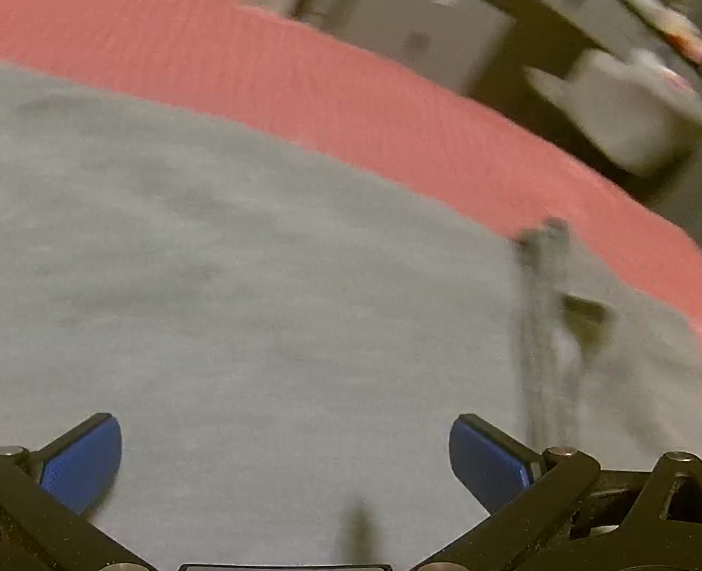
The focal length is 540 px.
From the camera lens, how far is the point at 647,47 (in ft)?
4.490

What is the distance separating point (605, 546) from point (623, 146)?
5.065 feet

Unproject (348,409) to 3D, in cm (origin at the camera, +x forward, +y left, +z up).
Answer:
(20.4, 0.0, -4.7)

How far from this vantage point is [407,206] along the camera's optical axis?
308 millimetres

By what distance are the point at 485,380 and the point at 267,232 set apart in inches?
4.90

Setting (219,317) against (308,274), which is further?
(308,274)

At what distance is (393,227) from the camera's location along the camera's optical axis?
29.3 cm

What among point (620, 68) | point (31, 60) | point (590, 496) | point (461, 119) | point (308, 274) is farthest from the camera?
point (620, 68)

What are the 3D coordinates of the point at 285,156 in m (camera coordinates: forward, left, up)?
(0.280, 0.034, 0.068)

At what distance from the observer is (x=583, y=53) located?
1.423 metres

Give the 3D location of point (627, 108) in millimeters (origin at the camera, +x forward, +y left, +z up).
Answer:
(1282, -762, 473)

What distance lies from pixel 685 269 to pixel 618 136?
0.830 meters

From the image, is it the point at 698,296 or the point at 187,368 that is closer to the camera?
the point at 187,368

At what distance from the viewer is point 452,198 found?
432mm

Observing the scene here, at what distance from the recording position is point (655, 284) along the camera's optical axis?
565mm

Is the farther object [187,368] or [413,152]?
[413,152]

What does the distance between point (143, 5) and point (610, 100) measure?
4.174 feet

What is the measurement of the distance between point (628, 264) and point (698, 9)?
177.0cm

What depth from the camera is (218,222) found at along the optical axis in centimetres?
23.7

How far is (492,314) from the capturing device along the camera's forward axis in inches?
11.64

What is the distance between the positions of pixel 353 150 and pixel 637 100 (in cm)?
122.0

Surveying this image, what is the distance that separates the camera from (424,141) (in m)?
0.478

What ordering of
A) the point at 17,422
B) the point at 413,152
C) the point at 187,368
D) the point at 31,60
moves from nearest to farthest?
the point at 17,422
the point at 187,368
the point at 31,60
the point at 413,152
